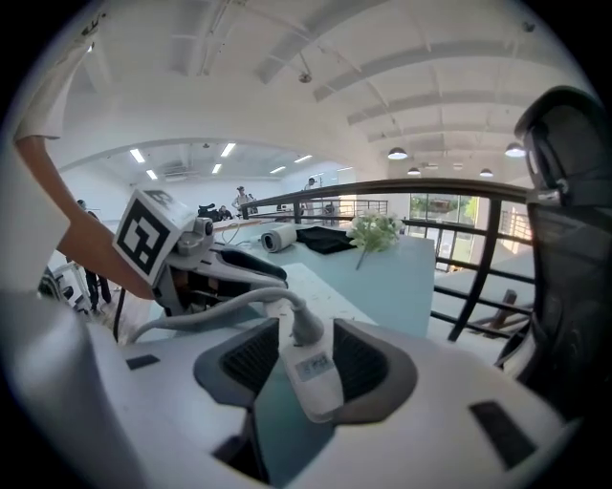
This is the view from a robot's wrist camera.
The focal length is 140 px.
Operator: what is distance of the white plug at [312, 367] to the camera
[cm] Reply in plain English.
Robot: The depth of the white plug at [312, 367] is 8.4 centimeters.
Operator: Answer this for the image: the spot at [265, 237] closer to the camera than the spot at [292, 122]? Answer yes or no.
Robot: yes
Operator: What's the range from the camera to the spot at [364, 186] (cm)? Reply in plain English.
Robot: In camera coordinates, the spot at [364, 186] has a depth of 82.0 centimeters.
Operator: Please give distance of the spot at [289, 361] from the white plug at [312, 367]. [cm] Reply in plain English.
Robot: A string stretched from the spot at [289, 361] to the white plug at [312, 367] would measure 1.8 centimeters.
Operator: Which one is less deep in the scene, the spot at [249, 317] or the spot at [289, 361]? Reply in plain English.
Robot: Between the spot at [289, 361] and the spot at [249, 317], the nearer to the camera turns out to be the spot at [289, 361].
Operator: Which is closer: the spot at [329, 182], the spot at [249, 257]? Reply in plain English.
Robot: Of the spot at [329, 182] and the spot at [249, 257], the shallower in depth is the spot at [249, 257].
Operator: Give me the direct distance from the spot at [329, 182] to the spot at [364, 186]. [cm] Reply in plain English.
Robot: distance from the spot at [329, 182] to the spot at [364, 186] is roughly 515.6 centimeters
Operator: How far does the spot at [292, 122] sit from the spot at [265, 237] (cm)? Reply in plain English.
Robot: The distance separating the spot at [265, 237] and the spot at [292, 122] is roughly 344.0 centimeters.
